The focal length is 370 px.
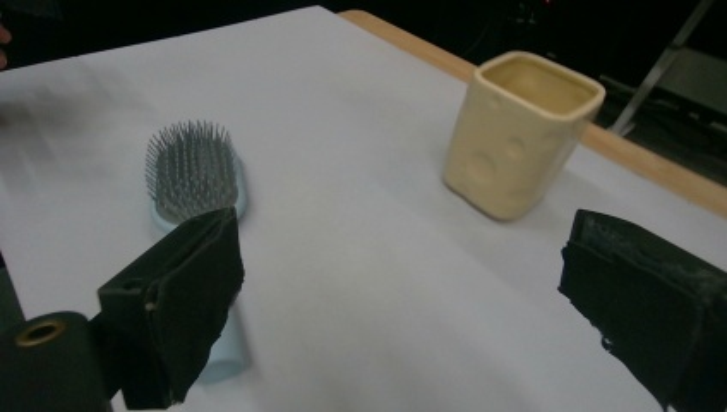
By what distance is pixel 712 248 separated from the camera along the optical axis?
1.084ft

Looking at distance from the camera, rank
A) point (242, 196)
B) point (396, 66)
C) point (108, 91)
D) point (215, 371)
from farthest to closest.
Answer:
point (396, 66)
point (108, 91)
point (242, 196)
point (215, 371)

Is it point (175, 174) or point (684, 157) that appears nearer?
point (175, 174)

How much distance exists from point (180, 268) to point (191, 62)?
0.487m

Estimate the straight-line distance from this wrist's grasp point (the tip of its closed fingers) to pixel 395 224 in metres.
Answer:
0.205

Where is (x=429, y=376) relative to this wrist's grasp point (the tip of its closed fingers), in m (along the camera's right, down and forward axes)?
(0.033, 0.100, 0.120)

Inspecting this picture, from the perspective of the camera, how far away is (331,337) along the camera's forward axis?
244mm

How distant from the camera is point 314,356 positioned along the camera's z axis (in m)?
0.235

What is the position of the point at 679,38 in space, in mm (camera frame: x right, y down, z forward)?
(1109, -584, 1297)

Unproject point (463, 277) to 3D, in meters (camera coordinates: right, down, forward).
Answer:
(0.077, 0.055, 0.286)

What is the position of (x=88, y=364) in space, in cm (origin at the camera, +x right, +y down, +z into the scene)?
(-3.8, 2.2, 5.1)

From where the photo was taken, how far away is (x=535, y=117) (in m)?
0.253

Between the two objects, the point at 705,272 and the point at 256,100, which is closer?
the point at 705,272

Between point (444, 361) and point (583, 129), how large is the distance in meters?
0.201

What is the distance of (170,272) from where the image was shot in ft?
0.211

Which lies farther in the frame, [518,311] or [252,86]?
[252,86]

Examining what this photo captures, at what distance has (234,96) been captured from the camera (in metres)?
0.427

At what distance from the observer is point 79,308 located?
24.1 cm

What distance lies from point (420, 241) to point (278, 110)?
0.224 m

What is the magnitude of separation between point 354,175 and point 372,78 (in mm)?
194

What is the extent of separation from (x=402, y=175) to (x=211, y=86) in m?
0.255

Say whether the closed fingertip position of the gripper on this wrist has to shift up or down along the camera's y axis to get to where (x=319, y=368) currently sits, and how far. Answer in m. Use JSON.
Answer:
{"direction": "down", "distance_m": 0.094}

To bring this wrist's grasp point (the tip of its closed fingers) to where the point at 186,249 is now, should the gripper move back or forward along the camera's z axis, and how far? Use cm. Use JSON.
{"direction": "back", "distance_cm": 4.2}

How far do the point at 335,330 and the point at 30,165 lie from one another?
306 millimetres

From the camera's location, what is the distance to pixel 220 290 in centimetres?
7.8

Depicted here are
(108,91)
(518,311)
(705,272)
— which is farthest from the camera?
(108,91)

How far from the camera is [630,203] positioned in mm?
362
